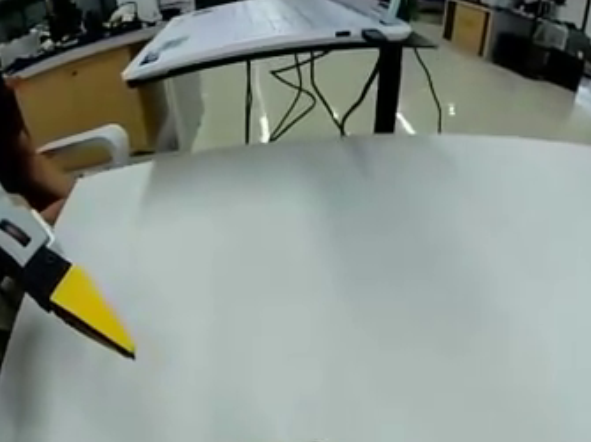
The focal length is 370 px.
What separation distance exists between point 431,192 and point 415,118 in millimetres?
2352

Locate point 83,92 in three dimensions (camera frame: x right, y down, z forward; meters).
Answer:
(-1.114, -0.738, 1.689)

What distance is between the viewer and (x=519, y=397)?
0.605 feet

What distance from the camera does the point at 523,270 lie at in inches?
10.64

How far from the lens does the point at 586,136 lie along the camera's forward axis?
2.589m

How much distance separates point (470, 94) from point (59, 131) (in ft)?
10.487

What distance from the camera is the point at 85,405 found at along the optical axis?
0.627 feet

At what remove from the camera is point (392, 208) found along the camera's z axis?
0.335 m

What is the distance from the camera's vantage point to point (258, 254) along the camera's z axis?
29.2 centimetres

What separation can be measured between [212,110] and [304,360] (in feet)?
8.768

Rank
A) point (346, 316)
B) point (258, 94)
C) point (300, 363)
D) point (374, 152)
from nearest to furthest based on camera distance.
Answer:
point (300, 363)
point (346, 316)
point (374, 152)
point (258, 94)

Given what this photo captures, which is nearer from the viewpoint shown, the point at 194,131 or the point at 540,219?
the point at 540,219

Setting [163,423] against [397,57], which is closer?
[163,423]

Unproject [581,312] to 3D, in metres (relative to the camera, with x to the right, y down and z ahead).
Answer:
(0.233, 0.063, 0.232)

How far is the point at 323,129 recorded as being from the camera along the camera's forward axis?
2.328 m

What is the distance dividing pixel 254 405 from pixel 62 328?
16.7 centimetres

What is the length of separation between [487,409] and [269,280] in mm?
175

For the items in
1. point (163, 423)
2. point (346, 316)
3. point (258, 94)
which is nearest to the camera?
point (163, 423)

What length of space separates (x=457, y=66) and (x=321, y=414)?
4516 mm

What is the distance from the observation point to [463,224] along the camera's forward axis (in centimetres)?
31.6

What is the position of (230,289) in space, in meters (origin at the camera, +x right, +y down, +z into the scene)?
(-0.048, 0.049, 0.265)

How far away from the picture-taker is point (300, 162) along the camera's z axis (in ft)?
1.319

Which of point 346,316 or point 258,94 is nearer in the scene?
point 346,316
